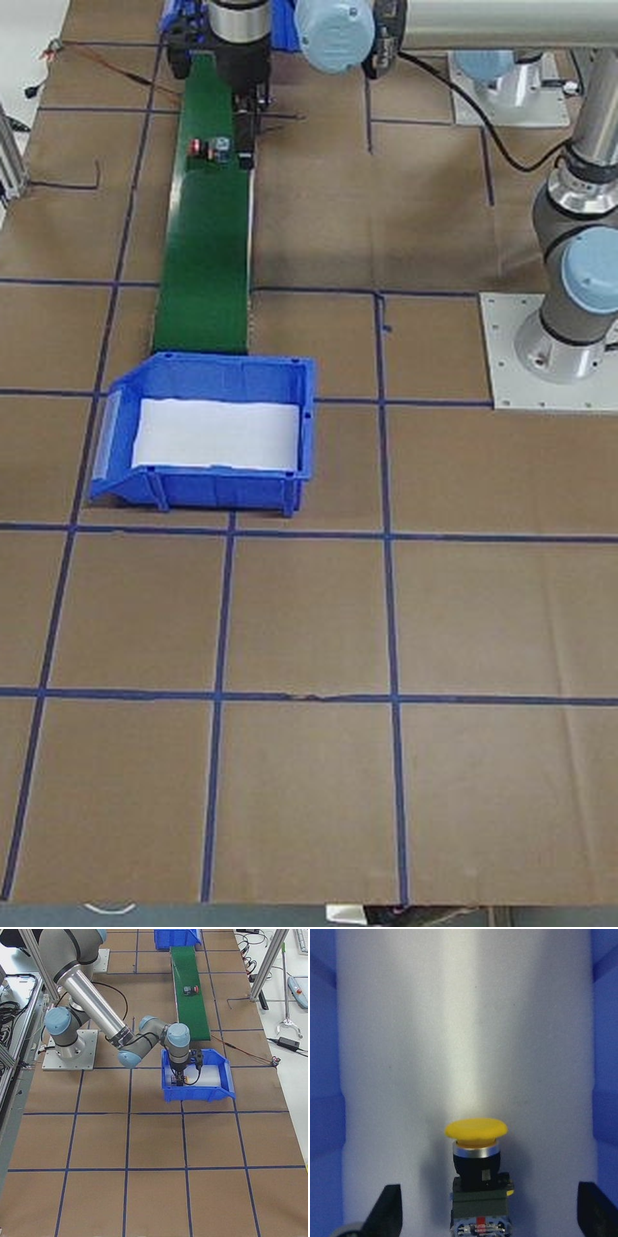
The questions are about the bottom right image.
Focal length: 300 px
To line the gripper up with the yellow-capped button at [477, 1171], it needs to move 0.5 cm to the left.
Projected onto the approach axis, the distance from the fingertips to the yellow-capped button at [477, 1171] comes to 1.4 cm.
